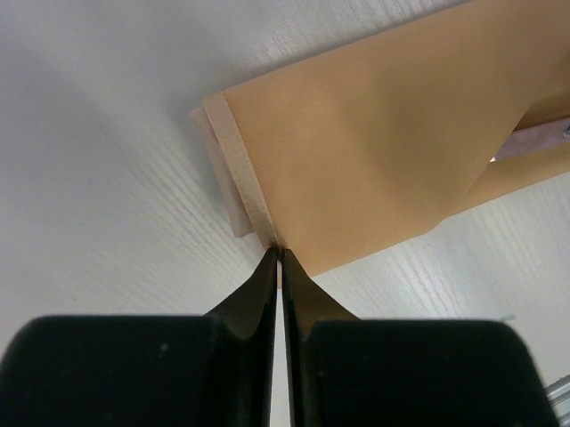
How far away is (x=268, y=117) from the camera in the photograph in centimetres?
13.8

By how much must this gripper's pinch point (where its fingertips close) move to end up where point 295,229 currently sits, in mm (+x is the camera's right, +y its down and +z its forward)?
(8, -12, 9)

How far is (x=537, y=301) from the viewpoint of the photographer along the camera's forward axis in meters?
0.228

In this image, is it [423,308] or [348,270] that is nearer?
[348,270]

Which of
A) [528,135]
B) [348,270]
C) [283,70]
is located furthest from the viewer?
[348,270]

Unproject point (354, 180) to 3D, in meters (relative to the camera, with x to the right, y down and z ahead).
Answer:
(0.030, -0.015, 0.153)

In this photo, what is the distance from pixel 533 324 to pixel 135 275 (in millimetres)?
257

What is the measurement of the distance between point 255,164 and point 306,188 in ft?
0.081

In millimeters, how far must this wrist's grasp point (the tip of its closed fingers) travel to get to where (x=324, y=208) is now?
31

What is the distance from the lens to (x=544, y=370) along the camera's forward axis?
26.3 centimetres

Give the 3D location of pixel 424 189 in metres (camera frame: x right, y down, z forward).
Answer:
(0.064, -0.012, 0.161)

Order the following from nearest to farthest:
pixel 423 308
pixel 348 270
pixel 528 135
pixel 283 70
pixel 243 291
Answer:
pixel 243 291, pixel 283 70, pixel 528 135, pixel 348 270, pixel 423 308

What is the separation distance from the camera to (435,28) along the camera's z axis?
13.6cm

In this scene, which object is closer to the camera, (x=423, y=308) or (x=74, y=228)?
(x=74, y=228)

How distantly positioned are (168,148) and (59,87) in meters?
0.046

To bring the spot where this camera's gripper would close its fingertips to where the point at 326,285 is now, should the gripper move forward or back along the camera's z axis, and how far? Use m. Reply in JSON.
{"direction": "forward", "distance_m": 0.046}

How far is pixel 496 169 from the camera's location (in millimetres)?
168

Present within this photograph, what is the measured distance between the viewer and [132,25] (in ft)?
0.428

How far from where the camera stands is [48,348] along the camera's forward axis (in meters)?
0.032

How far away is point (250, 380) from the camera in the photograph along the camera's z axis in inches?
2.14

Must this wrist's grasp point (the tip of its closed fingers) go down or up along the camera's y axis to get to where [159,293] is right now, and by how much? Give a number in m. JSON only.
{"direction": "down", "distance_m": 0.022}

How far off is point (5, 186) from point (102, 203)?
3.9cm

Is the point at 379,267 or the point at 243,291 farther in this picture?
the point at 379,267

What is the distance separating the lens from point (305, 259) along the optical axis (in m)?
0.166

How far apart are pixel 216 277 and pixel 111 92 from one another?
99mm

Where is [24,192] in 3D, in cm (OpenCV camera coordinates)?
(-11.4, -1.0, 15.0)

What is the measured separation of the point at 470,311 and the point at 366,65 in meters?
0.172
